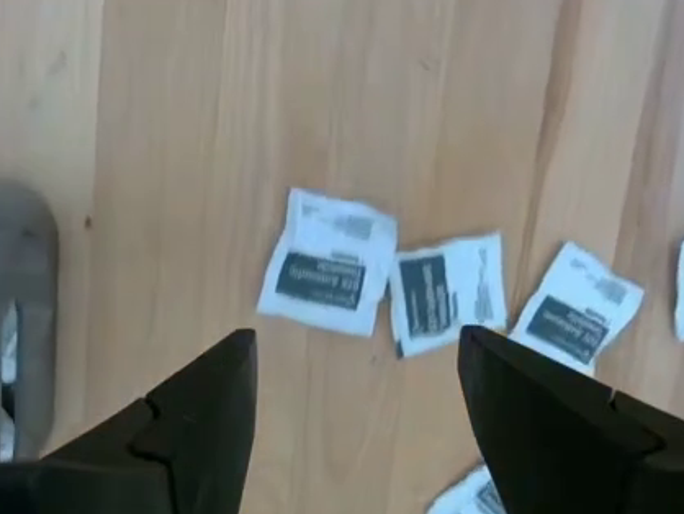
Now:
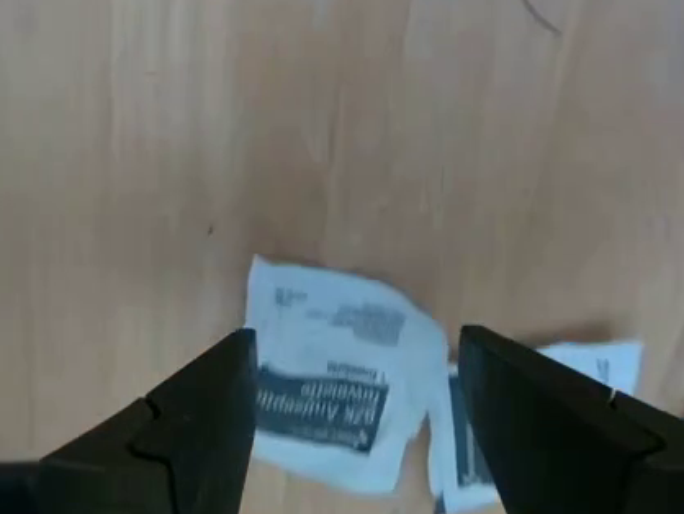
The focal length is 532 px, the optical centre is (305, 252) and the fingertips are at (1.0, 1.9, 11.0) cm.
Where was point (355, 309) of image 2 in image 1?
[345, 218]
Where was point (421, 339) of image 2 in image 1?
[382, 235]
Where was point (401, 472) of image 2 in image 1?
[376, 325]
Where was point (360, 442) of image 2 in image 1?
[351, 303]
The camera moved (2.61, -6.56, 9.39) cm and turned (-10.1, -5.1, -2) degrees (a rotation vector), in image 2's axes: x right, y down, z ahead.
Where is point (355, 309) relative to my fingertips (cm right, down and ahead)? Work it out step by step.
Same point in image 1: (345, 218)
Lens distortion: small
Without the rotation = (345, 218) rotated by (10.1, 5.1, 2) degrees = (398, 123)
Disparity in y = 123 - 309 = -186 px
Pixels from centre = 123 - 252 = -129 px
Depth = (focal length × move down - pixels from centre × move ahead) / disparity = (532 × (-6.56) - (-129) × 9.39) / (-186) = (-3489.92 - (-1211.31)) / (-186) = -2278.61 / (-186) = 12.3 cm
Right of the camera = (x - centre x) × depth / focal length = (355 - 305) × 12.3 / 532 = 1.2 cm
Down from the camera = (y - centre y) × depth / focal length = (309 - 252) × 12.3 / 532 = 1.3 cm
From the fingertips = (right, down, depth) - fingertips = (1.2, 1.3, 12.3) - (1.0, 1.9, 11.0) = (0.2, -0.6, 1.3) cm
Would the fingertips close on that exact spot? maybe
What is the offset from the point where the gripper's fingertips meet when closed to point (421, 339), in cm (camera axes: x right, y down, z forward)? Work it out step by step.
Same point in image 1: (382, 235)
Lens distortion: small
Without the rotation = (382, 235) rotated by (10.1, 5.1, 2) degrees = (436, 142)
Disparity in y = 142 - 339 = -197 px
Pixels from centre = 142 - 252 = -110 px
Depth = (focal length × move down - pixels from centre × move ahead) / disparity = (532 × (-6.56) - (-110) × 9.39) / (-197) = (-3489.92 - (-1032.9)) / (-197) = -2457.02 / (-197) = 12.5 cm
Right of the camera = (x - centre x) × depth / focal length = (421 - 305) × 12.5 / 532 = 2.7 cm
Down from the camera = (y - centre y) × depth / focal length = (339 - 252) × 12.5 / 532 = 2.0 cm
From the fingertips = (right, down, depth) - fingertips = (2.7, 2.0, 12.5) - (1.0, 1.9, 11.0) = (1.7, 0.1, 1.5) cm
Would the fingertips close on that exact spot? maybe
